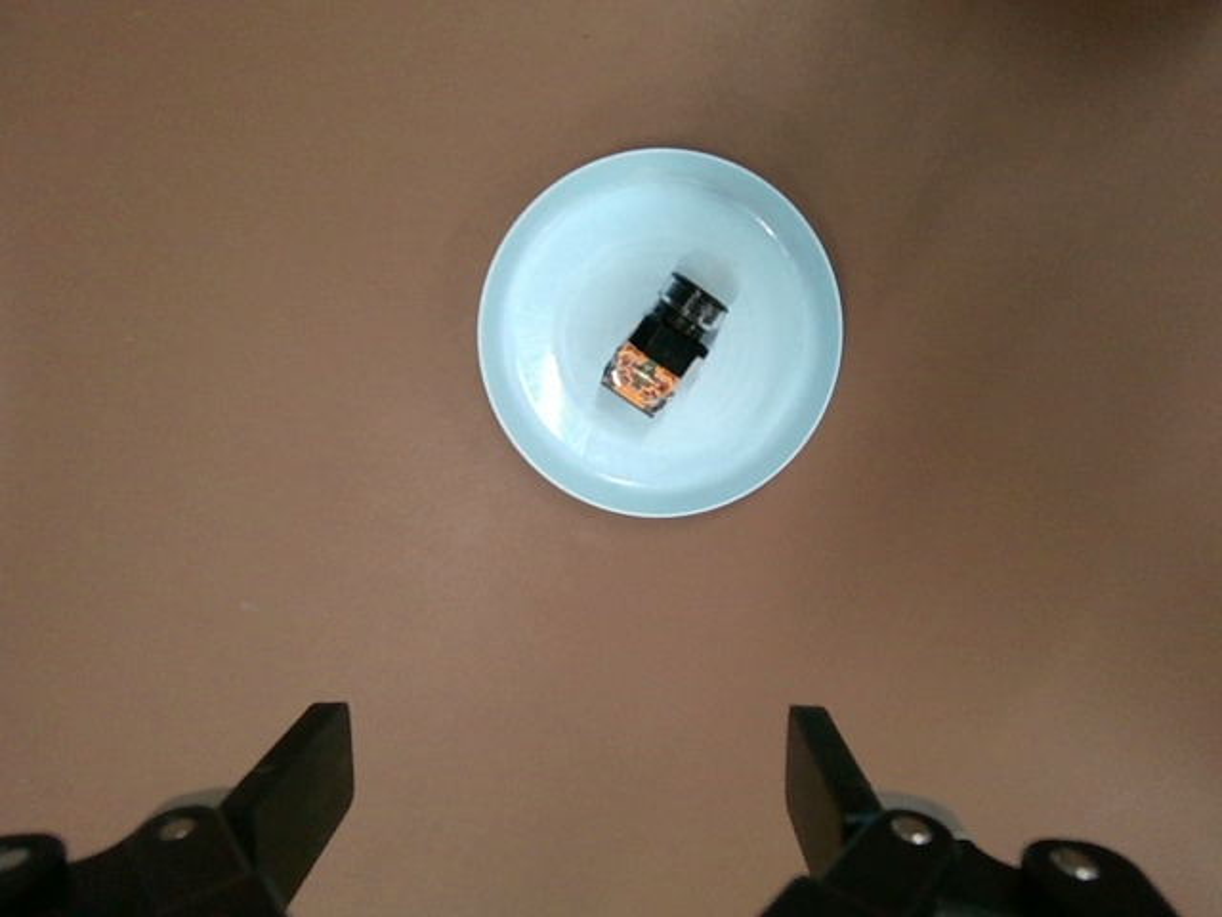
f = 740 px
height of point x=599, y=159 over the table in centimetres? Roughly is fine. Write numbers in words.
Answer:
two centimetres
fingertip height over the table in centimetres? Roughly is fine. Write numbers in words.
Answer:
twenty-six centimetres
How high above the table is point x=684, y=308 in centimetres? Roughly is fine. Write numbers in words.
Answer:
three centimetres
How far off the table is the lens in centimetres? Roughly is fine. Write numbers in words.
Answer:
forty centimetres
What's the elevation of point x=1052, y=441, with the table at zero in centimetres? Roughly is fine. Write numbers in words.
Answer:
zero centimetres
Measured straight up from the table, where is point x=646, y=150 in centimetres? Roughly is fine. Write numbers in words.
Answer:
two centimetres
